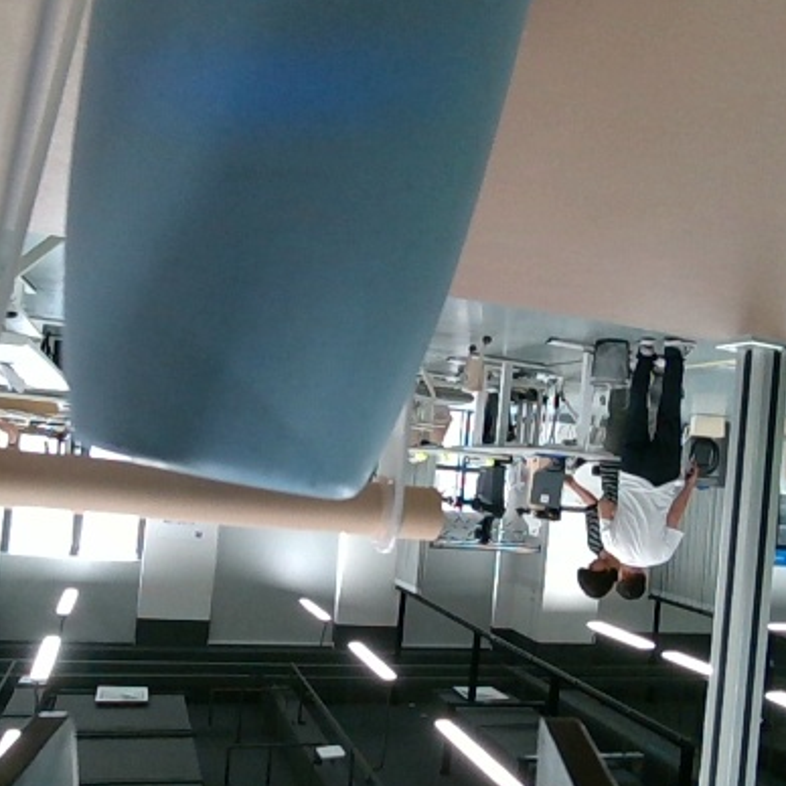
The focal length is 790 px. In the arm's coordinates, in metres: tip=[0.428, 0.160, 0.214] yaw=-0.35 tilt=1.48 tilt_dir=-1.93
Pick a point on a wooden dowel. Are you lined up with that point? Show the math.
Wooden dowel: at (13, 475)
Spot straight below the gripper: (332, 494)
Error right in the picture ≈ -0.069 m
Error up in the picture ≈ -0.004 m
Picture right, in the arm's axes = (cos(yaw), sin(yaw)) = (cos(-0.35), sin(-0.35)) = (0.939, -0.343)
Picture up, in the arm's axes = (-sin(yaw), cos(yaw)) = (0.343, 0.939)
Move = error right × picture right + error up × picture up = -0.069 × (0.939, -0.343) + (-0.004) × (0.343, 0.939) = (-0.066, 0.020) m
Target = tip + move = (0.428, 0.160) + (-0.066, 0.020) = (0.362, 0.180) m
Distance to move = √((-0.066)² + 0.020²) = 0.069 m
Lined up (within 0.02 m)? 0.069 ≥ 0.02, so no
